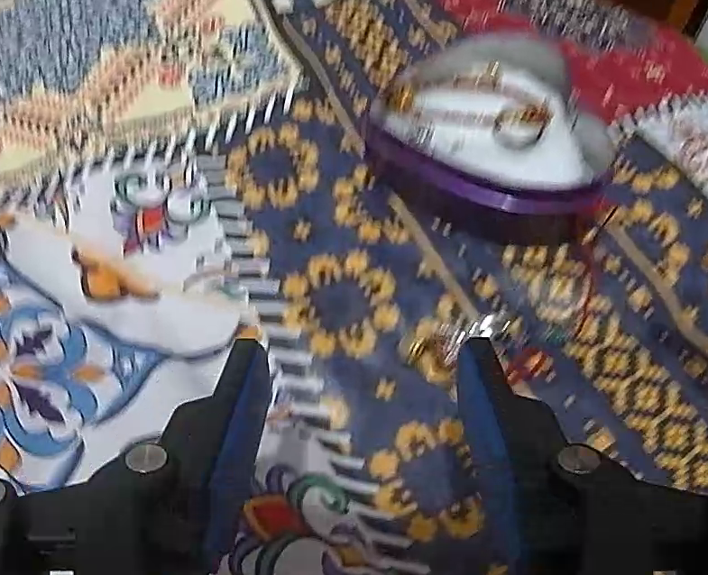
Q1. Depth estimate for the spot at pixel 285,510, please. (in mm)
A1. 141 mm

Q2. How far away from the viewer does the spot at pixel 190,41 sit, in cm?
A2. 26.8 cm

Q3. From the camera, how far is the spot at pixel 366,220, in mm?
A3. 218 mm

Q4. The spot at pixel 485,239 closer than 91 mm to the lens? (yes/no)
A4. No

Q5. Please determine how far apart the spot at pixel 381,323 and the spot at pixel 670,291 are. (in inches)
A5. 4.5 in

